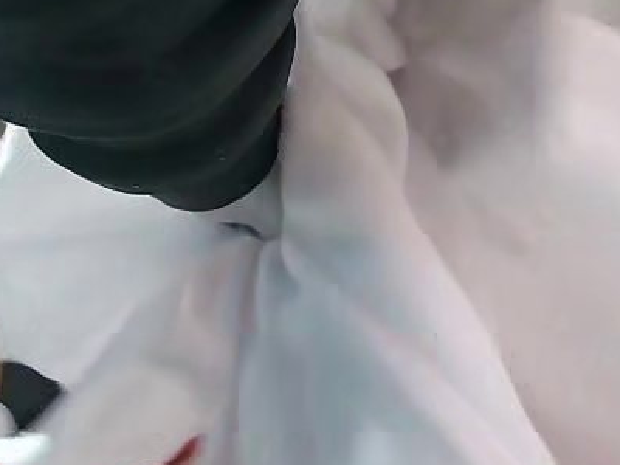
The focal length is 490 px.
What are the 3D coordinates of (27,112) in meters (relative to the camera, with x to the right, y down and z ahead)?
(-0.031, -0.013, 0.055)

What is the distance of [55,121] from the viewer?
0.185ft

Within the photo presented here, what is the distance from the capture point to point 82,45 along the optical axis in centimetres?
4.8

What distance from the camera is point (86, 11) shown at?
45 mm

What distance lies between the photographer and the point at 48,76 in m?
0.051

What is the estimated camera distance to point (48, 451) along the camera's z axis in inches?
4.35

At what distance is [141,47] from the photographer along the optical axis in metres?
0.050

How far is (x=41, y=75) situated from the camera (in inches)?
1.99

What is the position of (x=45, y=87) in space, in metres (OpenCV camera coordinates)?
(-0.028, -0.015, 0.052)

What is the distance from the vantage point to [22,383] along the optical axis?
11.5cm

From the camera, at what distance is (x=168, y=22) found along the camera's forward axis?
0.050m

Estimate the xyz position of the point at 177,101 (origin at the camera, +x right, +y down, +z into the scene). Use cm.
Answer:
(-1.5, -1.5, 5.6)
